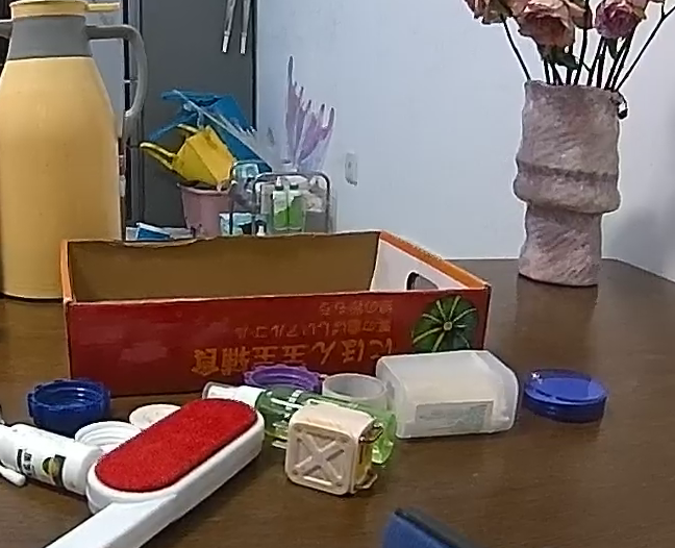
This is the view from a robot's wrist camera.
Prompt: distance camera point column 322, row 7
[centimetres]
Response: 247.6cm

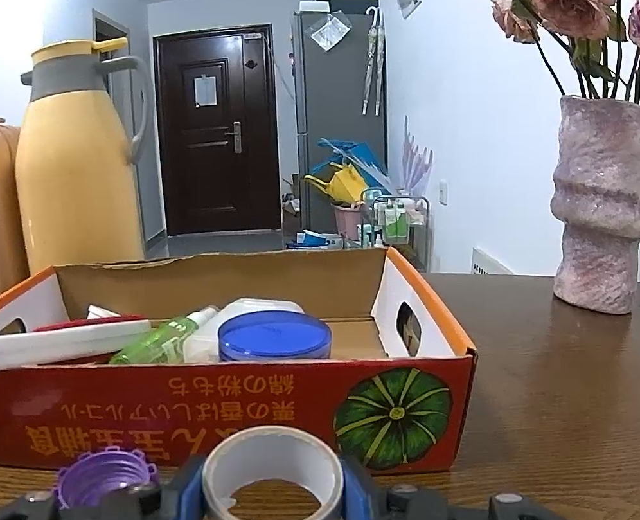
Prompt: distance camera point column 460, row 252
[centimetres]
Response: 169.4cm

